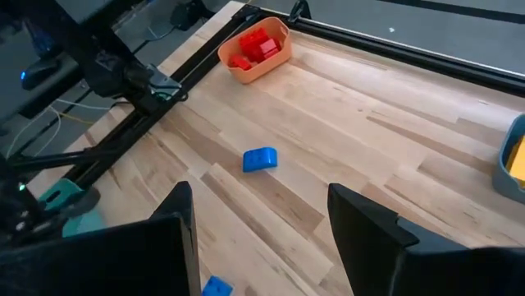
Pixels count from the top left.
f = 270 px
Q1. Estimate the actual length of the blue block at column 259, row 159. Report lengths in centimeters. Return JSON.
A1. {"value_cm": 6.1}

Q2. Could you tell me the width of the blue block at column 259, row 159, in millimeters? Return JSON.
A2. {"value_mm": 37}

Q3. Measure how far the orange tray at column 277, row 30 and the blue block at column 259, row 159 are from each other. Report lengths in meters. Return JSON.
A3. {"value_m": 0.322}

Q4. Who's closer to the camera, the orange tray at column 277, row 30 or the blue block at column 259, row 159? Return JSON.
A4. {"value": "blue block"}

